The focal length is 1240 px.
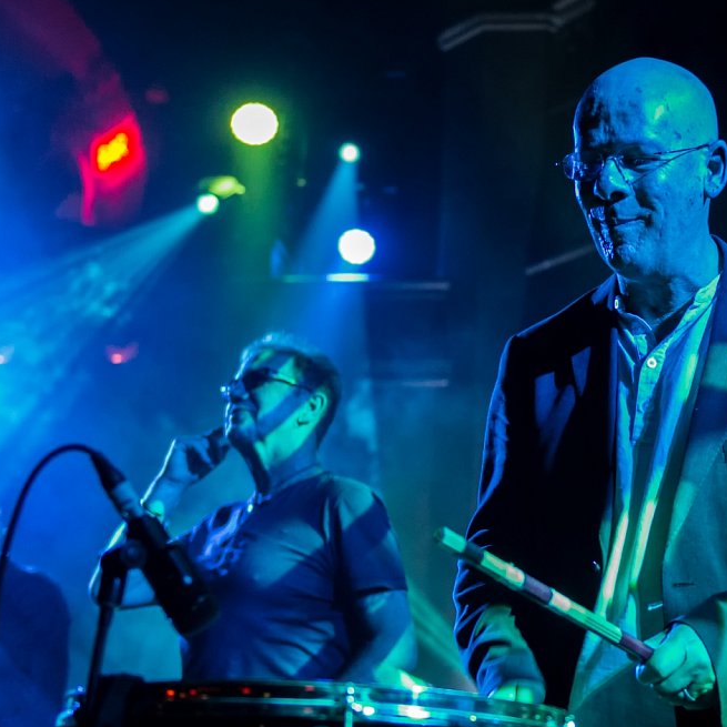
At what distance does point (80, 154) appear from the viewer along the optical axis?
812 cm

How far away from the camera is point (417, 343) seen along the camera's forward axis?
25.5 feet

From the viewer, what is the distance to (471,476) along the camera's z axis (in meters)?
7.66

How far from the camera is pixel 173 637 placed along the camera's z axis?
7.18 m

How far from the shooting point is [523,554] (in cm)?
244

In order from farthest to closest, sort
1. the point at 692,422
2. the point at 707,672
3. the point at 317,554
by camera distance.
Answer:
the point at 317,554 → the point at 692,422 → the point at 707,672

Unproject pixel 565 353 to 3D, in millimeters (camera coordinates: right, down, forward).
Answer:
(415, -21, 2545)

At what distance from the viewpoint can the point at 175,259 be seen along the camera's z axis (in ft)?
26.5

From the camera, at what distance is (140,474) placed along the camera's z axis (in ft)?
25.9

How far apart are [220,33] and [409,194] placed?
182 cm

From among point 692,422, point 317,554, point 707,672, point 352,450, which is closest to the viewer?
point 707,672

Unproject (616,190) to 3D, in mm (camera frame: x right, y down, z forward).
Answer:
(481, -330, 2351)

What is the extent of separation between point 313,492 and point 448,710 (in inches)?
74.6

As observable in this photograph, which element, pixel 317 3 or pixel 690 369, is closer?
pixel 690 369

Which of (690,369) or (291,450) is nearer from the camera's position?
(690,369)

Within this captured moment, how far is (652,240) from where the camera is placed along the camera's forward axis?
7.73 ft

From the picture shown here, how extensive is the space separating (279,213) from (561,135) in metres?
1.99

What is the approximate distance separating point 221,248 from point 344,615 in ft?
15.4

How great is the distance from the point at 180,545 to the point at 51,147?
248 inches

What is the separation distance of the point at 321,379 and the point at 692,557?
220 centimetres

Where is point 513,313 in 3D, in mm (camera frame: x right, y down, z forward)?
(972, -325, 8031)

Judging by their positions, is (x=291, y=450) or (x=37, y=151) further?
(x=37, y=151)

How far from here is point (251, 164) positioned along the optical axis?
7788 mm
